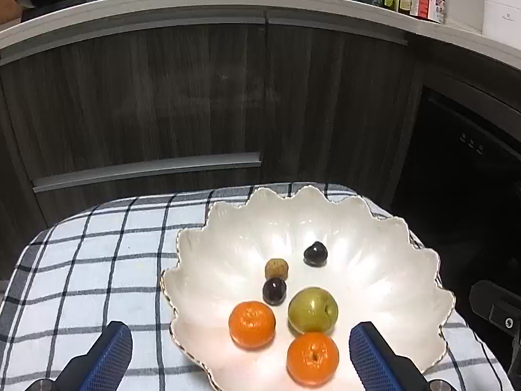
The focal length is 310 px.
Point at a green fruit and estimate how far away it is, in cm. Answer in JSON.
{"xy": [313, 311], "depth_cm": 26.8}
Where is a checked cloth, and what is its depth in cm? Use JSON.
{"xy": [84, 282], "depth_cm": 34.4}
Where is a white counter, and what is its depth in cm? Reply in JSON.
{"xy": [194, 1], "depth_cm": 44.1}
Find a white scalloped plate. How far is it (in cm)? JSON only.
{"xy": [384, 252], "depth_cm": 34.1}
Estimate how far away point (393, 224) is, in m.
0.337
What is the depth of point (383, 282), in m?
0.331
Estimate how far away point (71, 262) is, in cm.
36.8
